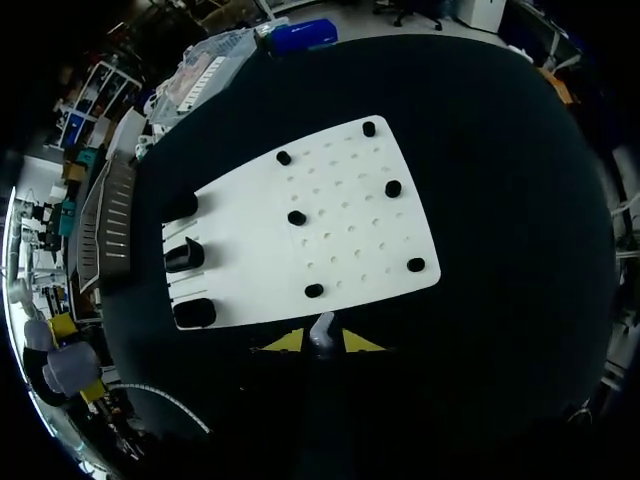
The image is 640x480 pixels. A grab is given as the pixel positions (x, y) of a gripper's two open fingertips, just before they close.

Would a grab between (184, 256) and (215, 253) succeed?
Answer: No

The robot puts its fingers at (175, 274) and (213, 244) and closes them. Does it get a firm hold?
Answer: Yes

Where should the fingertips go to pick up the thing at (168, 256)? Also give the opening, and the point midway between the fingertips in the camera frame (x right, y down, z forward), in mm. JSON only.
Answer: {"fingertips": [[189, 231], [196, 286]], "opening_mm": 60, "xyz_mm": [-141, 8, 195]}

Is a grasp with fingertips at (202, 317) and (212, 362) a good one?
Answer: No

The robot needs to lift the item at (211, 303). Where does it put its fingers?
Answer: [[194, 289], [205, 334]]

